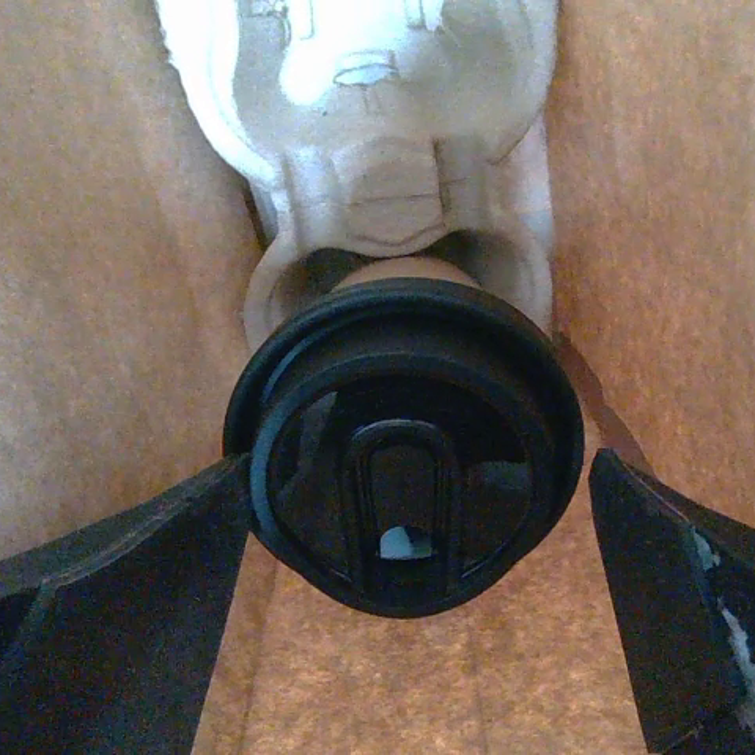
> Tell me the sideways offset of the black lid relative to the end effector. A rough figure will do.
3 mm to the left
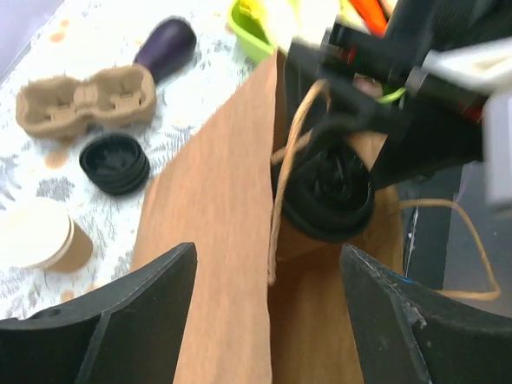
> Tell me the sideways offset of the takeout coffee cup at pixel [41, 237] relative to the end effector. A rough figure will do.
282 mm to the left
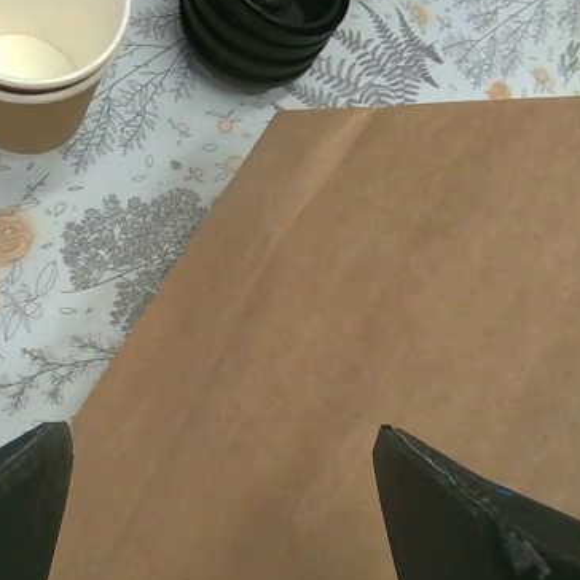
> Tell me the sideways offset of the takeout coffee cup at pixel [23, 32] relative to the end effector. A rough figure will do.
107 mm to the left
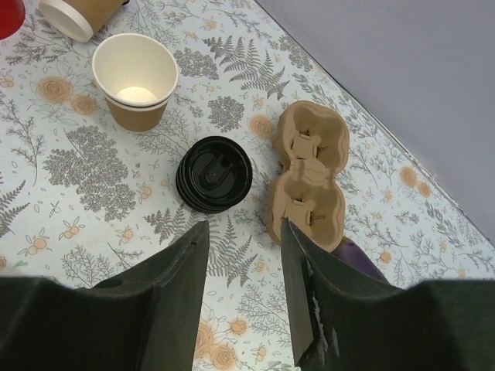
> Tell me the sideways offset of the black lid at pixel [213, 178] relative to the end effector. A rough figure will do.
42 mm to the left
